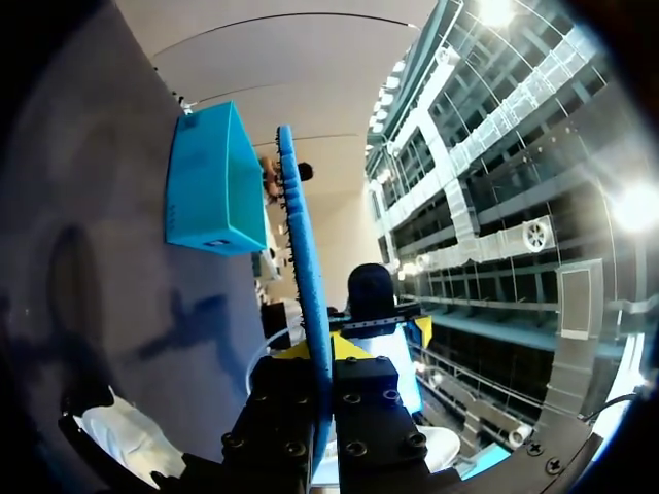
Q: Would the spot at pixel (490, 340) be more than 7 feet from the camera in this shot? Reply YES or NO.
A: YES.
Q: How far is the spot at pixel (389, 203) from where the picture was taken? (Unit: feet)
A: About 22.4 feet from the camera.
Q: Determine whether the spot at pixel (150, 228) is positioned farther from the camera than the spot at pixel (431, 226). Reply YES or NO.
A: NO.
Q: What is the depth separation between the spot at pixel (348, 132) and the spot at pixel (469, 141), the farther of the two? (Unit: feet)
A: The spot at pixel (469, 141) is farther by 3.3 feet.
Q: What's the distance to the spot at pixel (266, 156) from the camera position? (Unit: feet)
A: Depth: 7.5 feet.
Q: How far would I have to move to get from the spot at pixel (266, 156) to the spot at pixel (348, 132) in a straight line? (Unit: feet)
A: They're about 3.2 feet apart.
